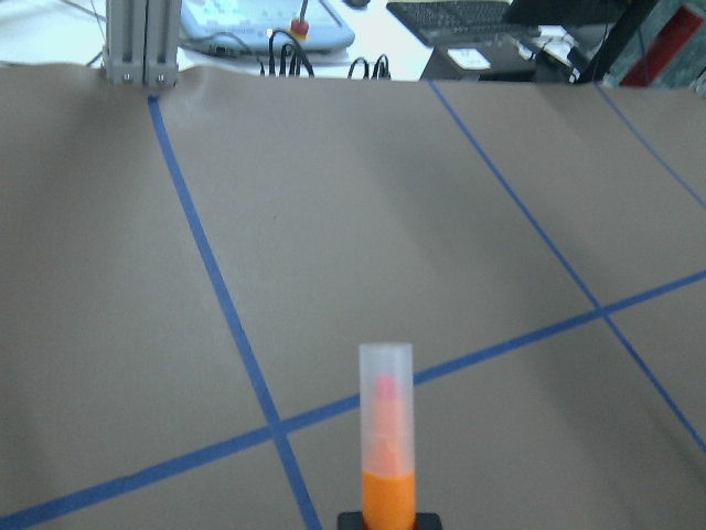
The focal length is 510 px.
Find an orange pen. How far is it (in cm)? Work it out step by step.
Position in the image: (386, 363)
Opposite edges: (362, 437), (412, 436)
Size in the image = √((412 − 362)² + (437 − 436)²) = 50 px
Physical size ≈ 1.5 cm
Distance = focal length × physical size / size in the image = 510 × 1.5 / 50 = 15.3 cm
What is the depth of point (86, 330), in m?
0.36
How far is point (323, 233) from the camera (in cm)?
49.3
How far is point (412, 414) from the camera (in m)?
0.16
